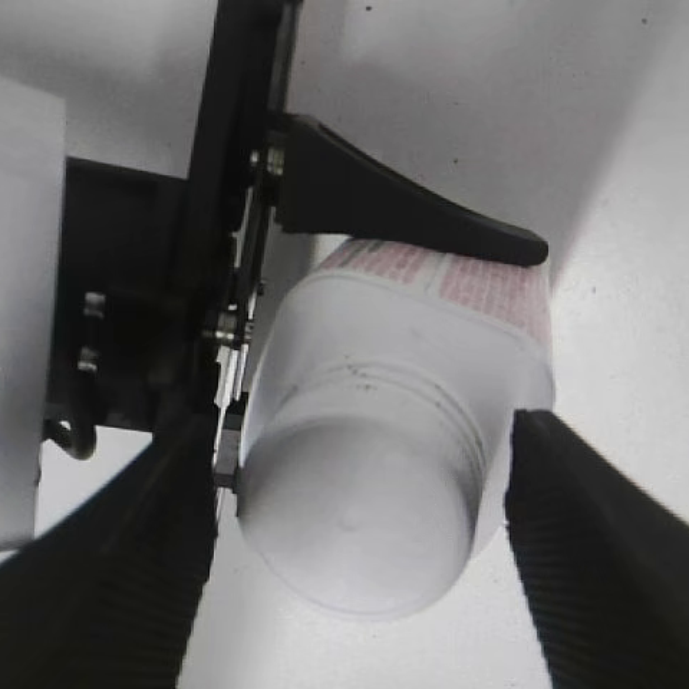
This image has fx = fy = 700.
How far ahead along the tool axis is the bottle seen at column 402, row 358 from the TCP? No need to be exact. Reply in plain English. -> Something like 12mm.
Could you tell me how far to the left or right the bottle seen at column 402, row 358 is from the fingers? No need to be exact. Reply in plain English. -> From here, 7mm right.
how far sideways is the plain white round plastic cap seen at column 358, row 517 from the tool tip
No need to be exact. Reply in plain English. -> Roughly 1mm left for the plain white round plastic cap seen at column 358, row 517.
